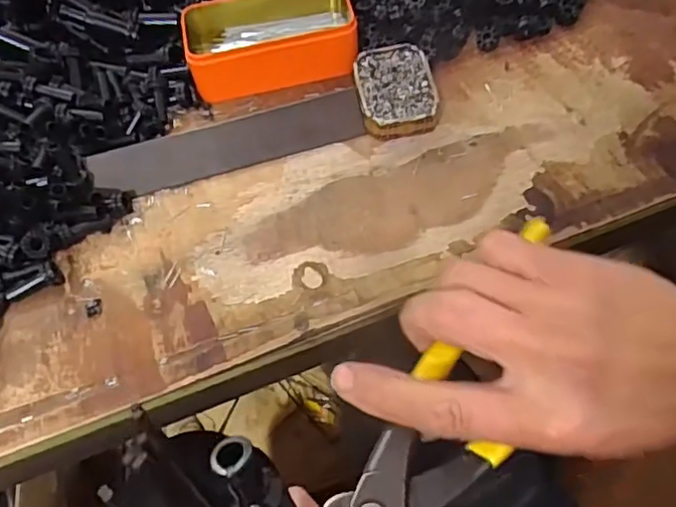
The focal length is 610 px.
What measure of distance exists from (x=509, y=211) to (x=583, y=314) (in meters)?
0.23

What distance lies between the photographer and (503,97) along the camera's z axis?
50.2 centimetres

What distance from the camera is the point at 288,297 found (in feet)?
1.37

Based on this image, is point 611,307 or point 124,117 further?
point 124,117

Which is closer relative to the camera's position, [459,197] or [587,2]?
[459,197]

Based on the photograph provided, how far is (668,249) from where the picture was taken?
0.92m

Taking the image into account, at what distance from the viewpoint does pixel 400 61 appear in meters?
0.51

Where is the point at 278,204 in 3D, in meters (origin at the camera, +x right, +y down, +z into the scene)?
(-0.045, -0.037, 0.462)

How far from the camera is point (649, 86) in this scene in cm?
49.2

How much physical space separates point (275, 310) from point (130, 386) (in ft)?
0.34

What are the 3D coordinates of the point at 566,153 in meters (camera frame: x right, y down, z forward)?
(0.174, -0.076, 0.463)

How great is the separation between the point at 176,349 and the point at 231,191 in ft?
0.43

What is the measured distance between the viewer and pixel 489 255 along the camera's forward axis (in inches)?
9.35

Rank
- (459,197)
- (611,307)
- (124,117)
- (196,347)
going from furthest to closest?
(124,117) → (459,197) → (196,347) → (611,307)

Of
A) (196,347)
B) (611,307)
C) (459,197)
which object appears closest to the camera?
(611,307)

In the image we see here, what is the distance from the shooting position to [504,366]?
0.22 meters

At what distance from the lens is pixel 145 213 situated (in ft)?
1.52

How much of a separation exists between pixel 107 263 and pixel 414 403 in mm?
301

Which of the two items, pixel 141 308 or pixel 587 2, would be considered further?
pixel 587 2

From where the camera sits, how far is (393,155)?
478 mm

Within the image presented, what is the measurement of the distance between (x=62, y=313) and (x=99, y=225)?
7.3 cm

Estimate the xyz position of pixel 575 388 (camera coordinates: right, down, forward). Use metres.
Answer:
(0.082, 0.047, 0.210)

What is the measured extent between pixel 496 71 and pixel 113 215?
0.33m
